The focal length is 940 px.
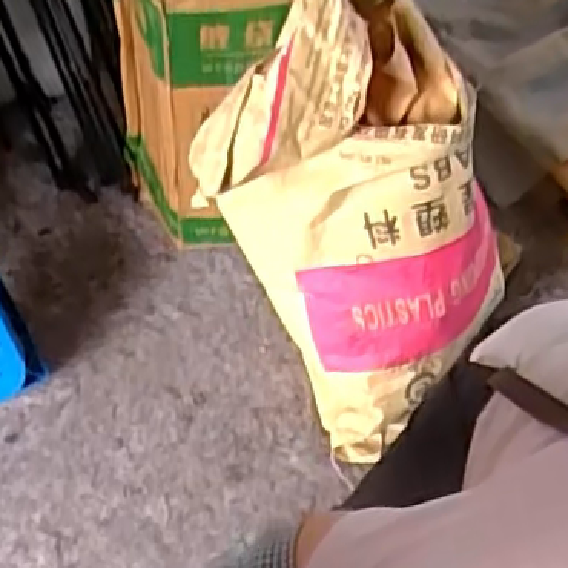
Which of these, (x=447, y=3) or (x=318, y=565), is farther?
(x=447, y=3)

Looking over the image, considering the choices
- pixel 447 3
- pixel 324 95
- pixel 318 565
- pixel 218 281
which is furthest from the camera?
pixel 447 3

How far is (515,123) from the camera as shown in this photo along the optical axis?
1500 mm

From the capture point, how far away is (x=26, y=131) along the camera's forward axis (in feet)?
5.37

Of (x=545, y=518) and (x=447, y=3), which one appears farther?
(x=447, y=3)

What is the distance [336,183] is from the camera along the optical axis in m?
1.16

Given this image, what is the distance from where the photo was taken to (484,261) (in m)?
1.30

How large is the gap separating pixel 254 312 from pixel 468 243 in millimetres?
427

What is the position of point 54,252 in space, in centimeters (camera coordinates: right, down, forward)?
(-35.8, -4.9, 149.1)

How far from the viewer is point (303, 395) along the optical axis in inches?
56.39

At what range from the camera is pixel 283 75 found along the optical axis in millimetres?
1050

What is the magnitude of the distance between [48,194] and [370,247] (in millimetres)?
678

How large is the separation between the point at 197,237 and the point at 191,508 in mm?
433

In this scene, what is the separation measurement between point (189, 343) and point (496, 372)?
682 millimetres

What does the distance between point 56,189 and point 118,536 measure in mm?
616

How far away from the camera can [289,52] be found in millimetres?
1035

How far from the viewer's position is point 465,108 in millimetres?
1176

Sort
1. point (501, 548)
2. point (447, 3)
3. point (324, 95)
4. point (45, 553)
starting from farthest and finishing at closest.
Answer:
point (447, 3)
point (45, 553)
point (324, 95)
point (501, 548)

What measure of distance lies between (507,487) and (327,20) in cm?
55.5

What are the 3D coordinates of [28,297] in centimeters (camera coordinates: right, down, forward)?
(-39.5, 2.1, 147.7)

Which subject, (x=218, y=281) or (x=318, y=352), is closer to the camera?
(x=318, y=352)

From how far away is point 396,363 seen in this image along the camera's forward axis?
127.8 cm

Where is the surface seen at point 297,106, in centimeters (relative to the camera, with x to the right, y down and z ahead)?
(1.5, -19.9, 106.3)
